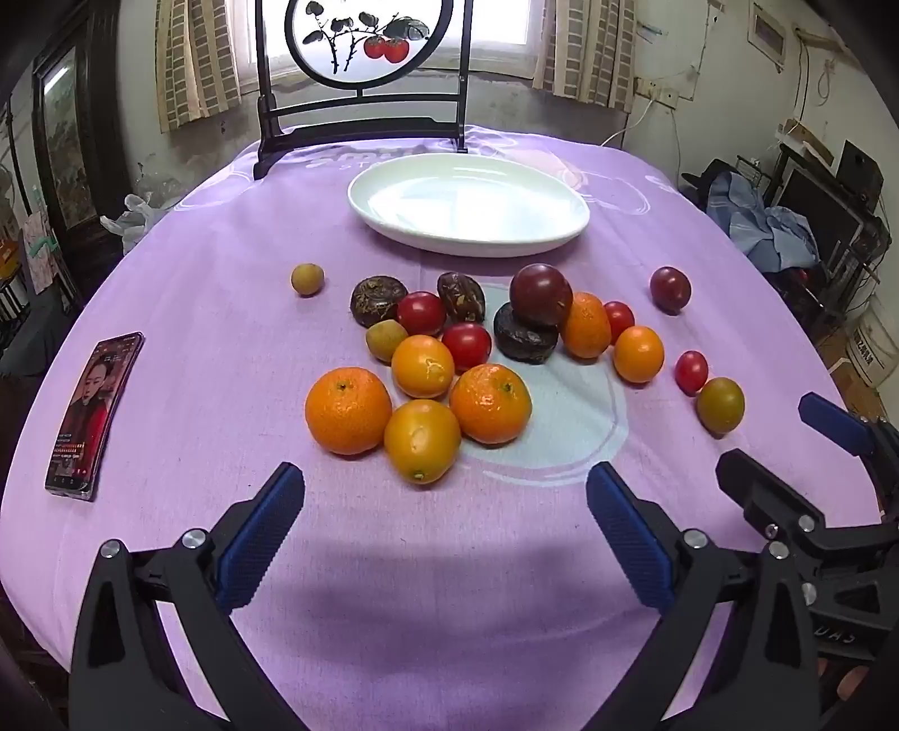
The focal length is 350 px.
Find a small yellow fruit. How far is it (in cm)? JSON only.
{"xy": [382, 338], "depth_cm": 20.6}
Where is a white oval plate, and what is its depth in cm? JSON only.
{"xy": [454, 204], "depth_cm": 35.9}
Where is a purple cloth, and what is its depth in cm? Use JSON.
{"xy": [472, 603], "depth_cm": 13.2}
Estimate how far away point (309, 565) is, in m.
0.139
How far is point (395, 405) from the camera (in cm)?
19.8
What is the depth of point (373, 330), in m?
0.209
